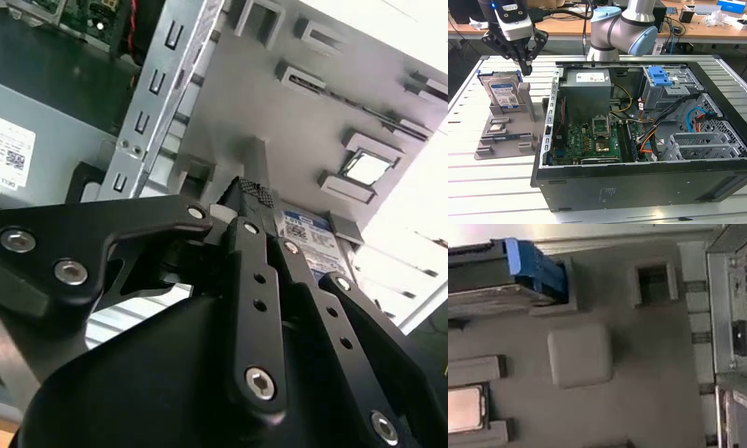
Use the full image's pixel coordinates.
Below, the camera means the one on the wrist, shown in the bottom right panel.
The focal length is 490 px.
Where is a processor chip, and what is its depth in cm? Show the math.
Location: (462, 409)
Edges: (459, 388), (464, 431)
Size in pixels = √((464 - 459)² + (431 - 388)²) = 43 px
Physical size ≈ 3.1 cm
Depth = focal length × physical size / size in pixels = 490 × 3.1 / 43 = 35.3 cm
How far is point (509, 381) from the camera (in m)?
0.364
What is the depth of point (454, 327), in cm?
35.7
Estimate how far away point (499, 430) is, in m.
0.355
